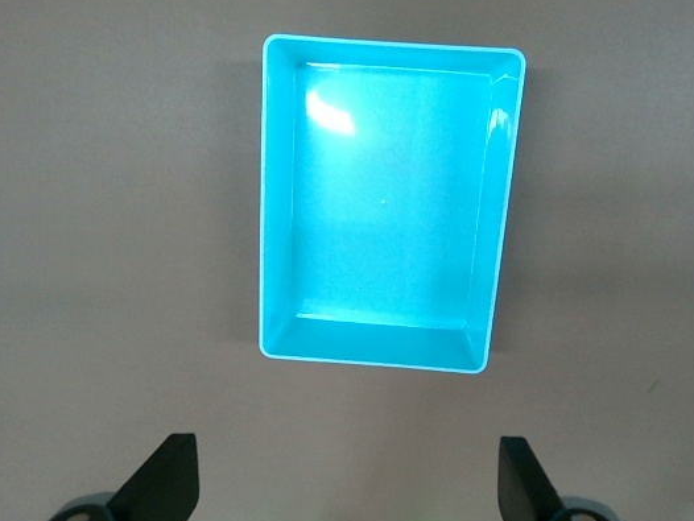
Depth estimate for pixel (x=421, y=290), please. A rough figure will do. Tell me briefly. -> About 0.62 m.
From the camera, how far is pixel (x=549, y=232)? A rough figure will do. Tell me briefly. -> About 0.59 m from the camera.
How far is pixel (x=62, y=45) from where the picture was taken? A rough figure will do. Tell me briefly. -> 0.60 m, roughly.
